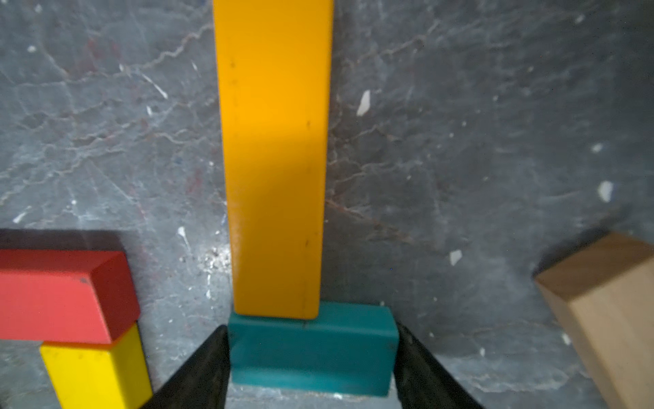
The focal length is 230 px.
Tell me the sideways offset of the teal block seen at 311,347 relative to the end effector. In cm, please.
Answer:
0.3 cm to the left
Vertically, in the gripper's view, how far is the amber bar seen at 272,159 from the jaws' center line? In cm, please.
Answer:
6.9 cm up
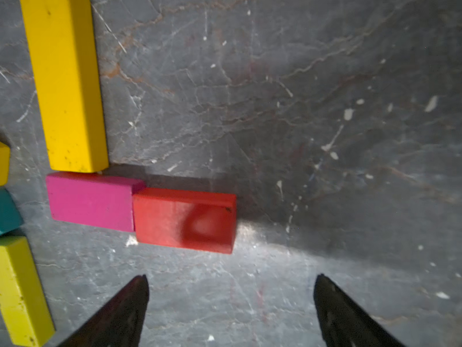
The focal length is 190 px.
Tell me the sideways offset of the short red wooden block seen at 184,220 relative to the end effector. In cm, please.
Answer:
3.1 cm to the left
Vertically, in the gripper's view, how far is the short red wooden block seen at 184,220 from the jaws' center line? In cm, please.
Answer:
1.6 cm up
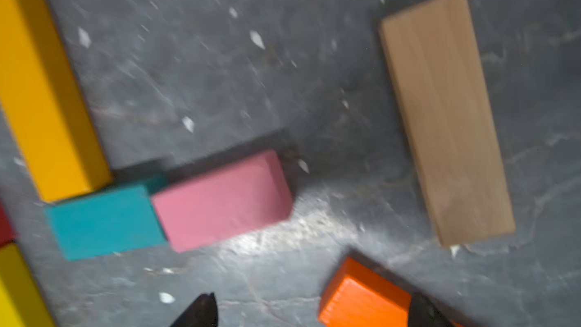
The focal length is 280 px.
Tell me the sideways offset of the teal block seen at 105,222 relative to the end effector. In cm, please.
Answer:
10.6 cm to the left
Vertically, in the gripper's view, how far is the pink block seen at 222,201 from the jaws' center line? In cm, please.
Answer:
1.2 cm up
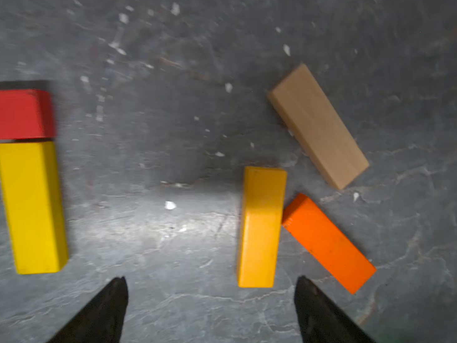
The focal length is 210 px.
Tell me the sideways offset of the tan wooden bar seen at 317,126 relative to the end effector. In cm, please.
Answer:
7.3 cm to the right
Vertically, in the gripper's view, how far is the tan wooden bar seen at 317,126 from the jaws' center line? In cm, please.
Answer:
4.4 cm up
